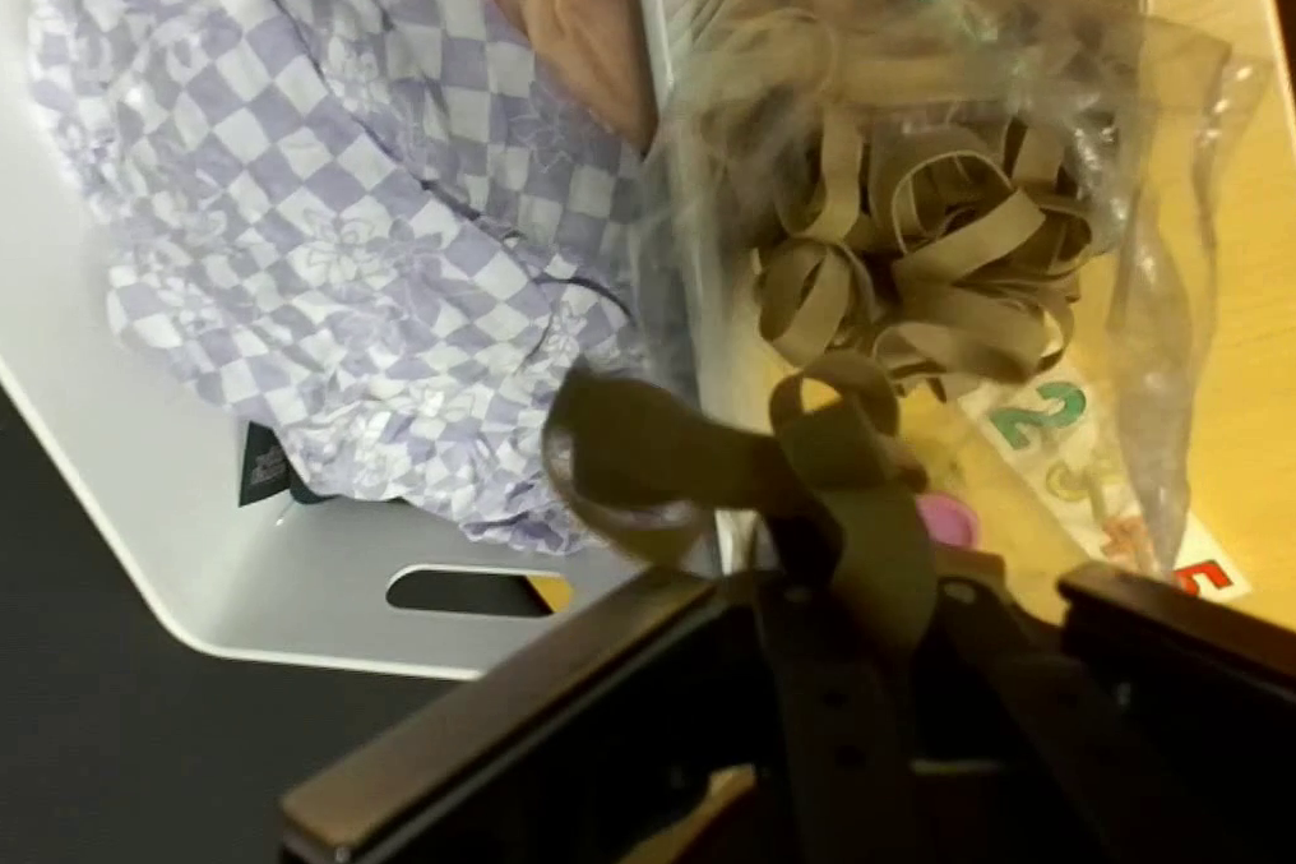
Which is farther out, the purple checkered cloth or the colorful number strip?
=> The colorful number strip
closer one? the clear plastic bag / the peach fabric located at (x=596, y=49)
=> The clear plastic bag
